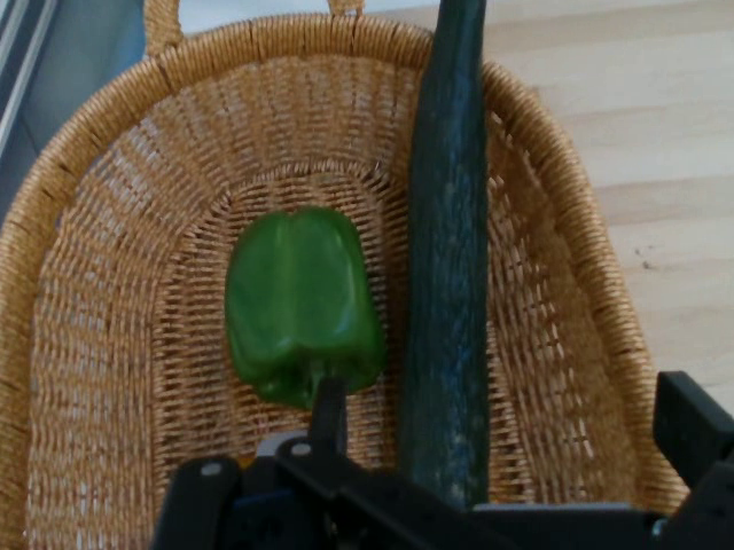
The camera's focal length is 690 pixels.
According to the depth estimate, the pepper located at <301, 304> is 29 cm from the camera.
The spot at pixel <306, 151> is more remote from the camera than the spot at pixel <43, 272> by 7 cm.
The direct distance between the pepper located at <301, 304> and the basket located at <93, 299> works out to 12 cm.
